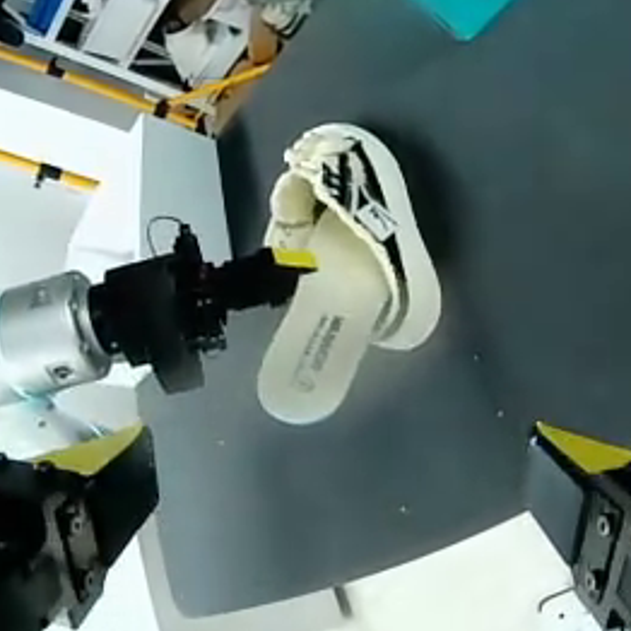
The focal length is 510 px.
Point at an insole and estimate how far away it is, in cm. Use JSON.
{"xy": [321, 340], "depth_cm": 38.2}
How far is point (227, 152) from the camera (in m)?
0.78
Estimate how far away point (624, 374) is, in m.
0.29
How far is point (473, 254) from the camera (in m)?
0.41
